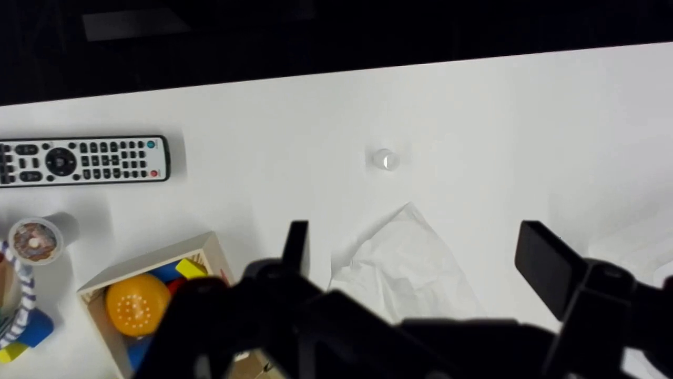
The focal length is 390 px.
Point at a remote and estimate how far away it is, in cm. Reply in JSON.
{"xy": [73, 161], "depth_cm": 40.7}
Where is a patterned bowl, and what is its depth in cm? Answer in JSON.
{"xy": [14, 319], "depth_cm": 41.0}
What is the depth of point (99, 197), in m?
0.436
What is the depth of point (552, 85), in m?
0.481
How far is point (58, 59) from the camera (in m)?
1.036
